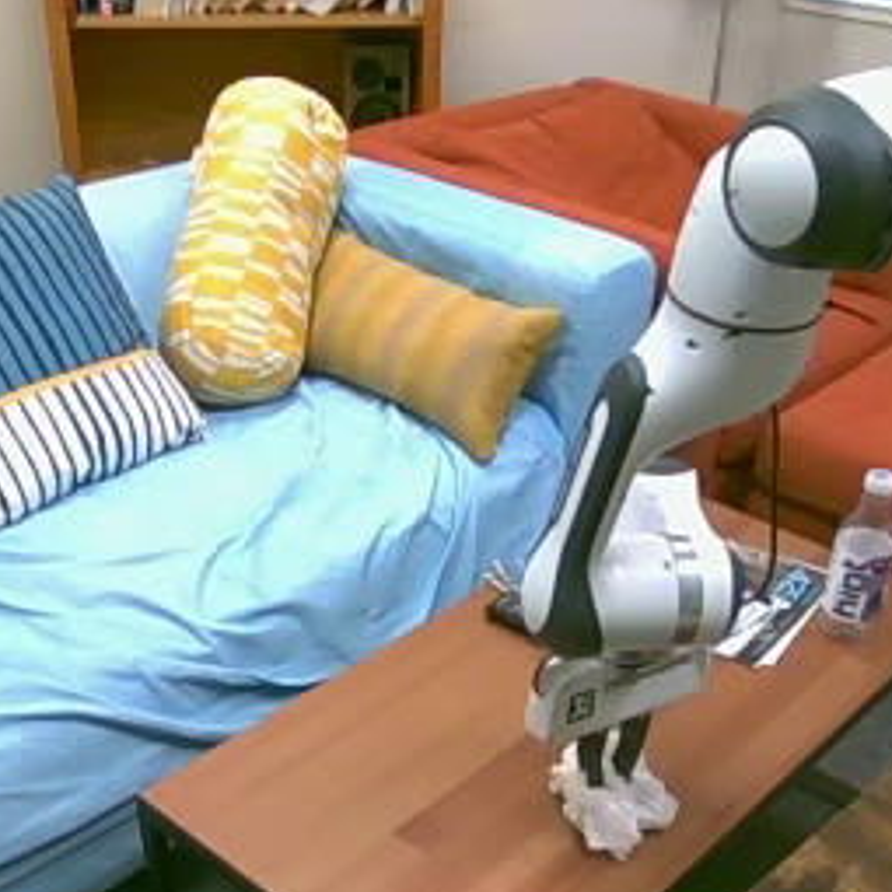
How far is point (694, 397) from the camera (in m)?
0.984
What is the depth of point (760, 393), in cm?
98.6
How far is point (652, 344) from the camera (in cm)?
101.0
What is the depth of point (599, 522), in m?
1.043
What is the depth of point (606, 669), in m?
1.245
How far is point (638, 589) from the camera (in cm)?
108.5
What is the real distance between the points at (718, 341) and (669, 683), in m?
0.424
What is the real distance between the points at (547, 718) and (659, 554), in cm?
20.4
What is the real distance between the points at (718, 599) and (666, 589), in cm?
4.7
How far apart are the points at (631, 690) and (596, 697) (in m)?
0.043
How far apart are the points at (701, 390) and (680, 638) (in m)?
0.221
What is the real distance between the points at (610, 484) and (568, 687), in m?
0.254
